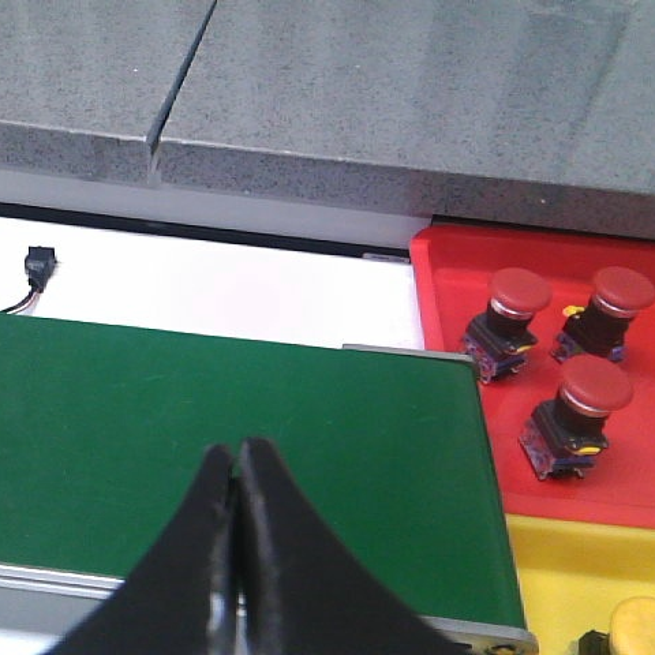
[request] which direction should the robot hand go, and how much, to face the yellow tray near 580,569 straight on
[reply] right 18.5 cm and down 18.9 cm
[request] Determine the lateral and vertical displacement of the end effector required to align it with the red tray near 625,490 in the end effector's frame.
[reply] right 23.2 cm and down 17.3 cm
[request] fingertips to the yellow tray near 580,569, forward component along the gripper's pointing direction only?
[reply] approx. 19.9 cm
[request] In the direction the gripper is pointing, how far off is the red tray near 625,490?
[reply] approx. 24.9 cm
